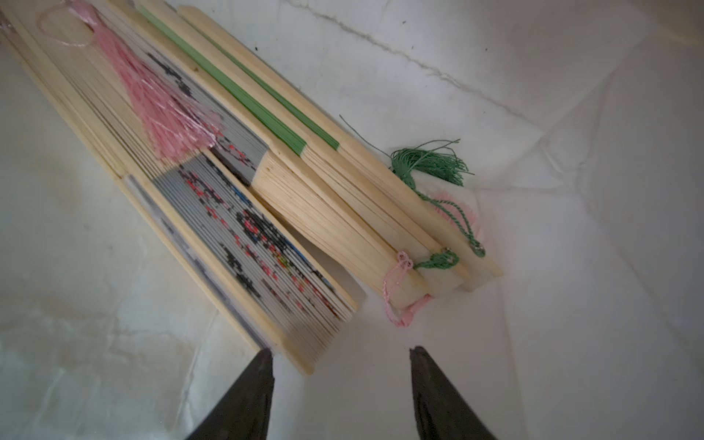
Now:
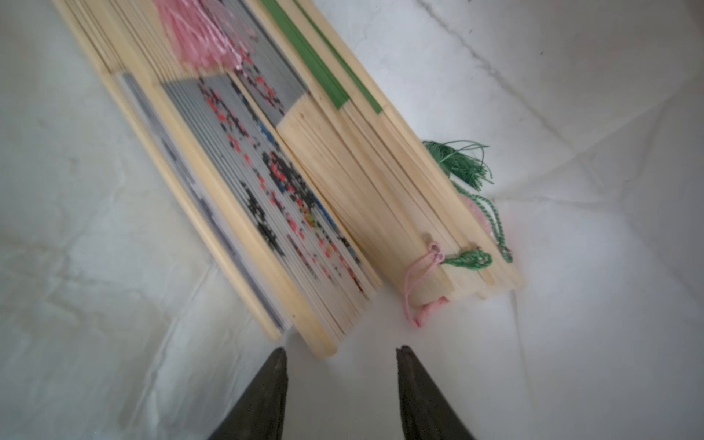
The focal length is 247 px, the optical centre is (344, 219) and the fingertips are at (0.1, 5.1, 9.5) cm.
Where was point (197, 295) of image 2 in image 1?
[212, 326]
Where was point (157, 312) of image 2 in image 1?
[183, 346]
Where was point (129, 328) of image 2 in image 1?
[164, 360]
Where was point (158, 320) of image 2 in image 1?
[184, 351]
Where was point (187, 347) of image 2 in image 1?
[209, 367]
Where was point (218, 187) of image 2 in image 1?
[201, 251]
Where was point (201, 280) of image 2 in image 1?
[214, 314]
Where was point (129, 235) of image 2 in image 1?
[156, 292]
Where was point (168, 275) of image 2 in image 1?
[188, 315]
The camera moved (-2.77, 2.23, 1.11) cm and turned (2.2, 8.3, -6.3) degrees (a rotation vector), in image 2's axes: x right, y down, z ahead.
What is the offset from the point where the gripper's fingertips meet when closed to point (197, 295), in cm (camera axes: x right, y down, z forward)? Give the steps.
In image 1: (212, 326)
Lens distortion: small
With the camera's turn undone = (212, 326) rotated by (-2.2, -8.3, 6.3) degrees = (145, 330)
Disparity in x = 145 - 197 = -52 px
Pixels from centre = 145 - 344 = -199 px
Depth = (focal length * move right - pixels from centre * move ahead) / disparity = (247 * (-2.77) - (-199) * 1.11) / (-52) = (-684.19 - (-220.89)) / (-52) = -463.3 / (-52) = 8.9 cm
Right of the camera: about -5.3 cm
Down from the camera: about 2.5 cm
From the fingertips = (right, down, depth) - fingertips = (-5.3, 2.5, 8.9) - (0.1, 5.1, 9.5) = (-5.4, -2.6, -0.6) cm
Between the fingers? no
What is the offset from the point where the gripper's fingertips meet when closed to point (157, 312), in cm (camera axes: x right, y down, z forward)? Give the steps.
In image 1: (183, 346)
Lens distortion: small
With the camera's turn undone = (183, 346) rotated by (-2.2, -8.3, 6.3) degrees = (106, 351)
Disparity in x = 106 - 157 = -51 px
Pixels from centre = 106 - 344 = -238 px
Depth = (focal length * move right - pixels from centre * move ahead) / disparity = (247 * (-2.77) - (-238) * 1.11) / (-51) = (-684.19 - (-264.18)) / (-51) = -420.01 / (-51) = 8.2 cm
Right of the camera: about -6.2 cm
Down from the camera: about 2.9 cm
From the fingertips = (right, down, depth) - fingertips = (-6.2, 2.9, 8.2) - (0.1, 5.1, 9.5) = (-6.3, -2.2, -1.3) cm
Between the fingers? no
